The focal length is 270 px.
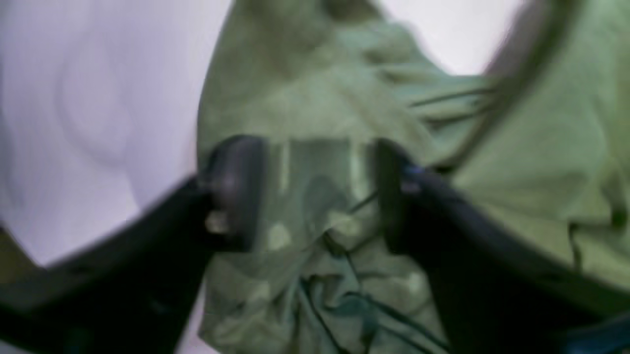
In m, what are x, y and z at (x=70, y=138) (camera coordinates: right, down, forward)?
(-0.223, -0.035, 0.242)

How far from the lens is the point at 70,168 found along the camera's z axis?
24.7 centimetres

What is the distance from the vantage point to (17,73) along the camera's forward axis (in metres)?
0.245

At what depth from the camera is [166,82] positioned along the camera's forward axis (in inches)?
8.37

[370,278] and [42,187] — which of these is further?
[42,187]

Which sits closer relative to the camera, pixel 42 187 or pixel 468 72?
pixel 468 72

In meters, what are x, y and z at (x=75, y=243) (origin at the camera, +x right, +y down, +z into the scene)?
(-0.233, 0.064, 0.259)

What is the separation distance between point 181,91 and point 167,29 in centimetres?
4.8

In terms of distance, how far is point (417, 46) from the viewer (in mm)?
165

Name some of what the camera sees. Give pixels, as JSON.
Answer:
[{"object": "t-shirt", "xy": [517, 162]}]

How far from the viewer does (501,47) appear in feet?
0.531

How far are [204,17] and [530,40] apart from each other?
0.710 feet

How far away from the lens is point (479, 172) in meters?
0.144

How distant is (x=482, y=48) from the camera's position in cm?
16.5

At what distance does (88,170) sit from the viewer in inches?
9.56

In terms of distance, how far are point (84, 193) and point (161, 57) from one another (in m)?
0.147

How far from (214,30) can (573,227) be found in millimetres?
261
